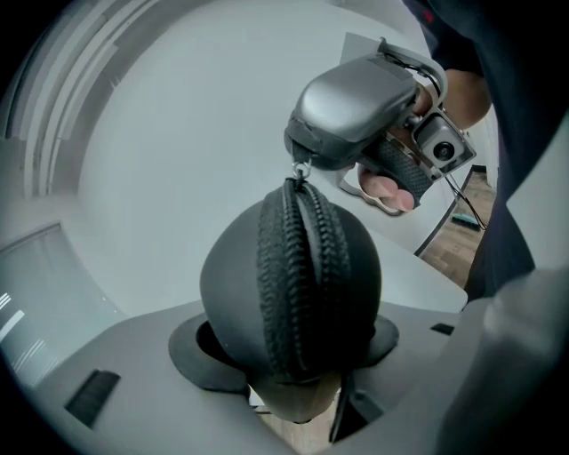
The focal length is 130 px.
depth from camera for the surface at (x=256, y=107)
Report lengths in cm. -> 48.6
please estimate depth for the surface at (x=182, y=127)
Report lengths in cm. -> 47.6
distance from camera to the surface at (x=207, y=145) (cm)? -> 52.1
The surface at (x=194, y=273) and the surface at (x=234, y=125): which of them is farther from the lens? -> surface at (x=194, y=273)
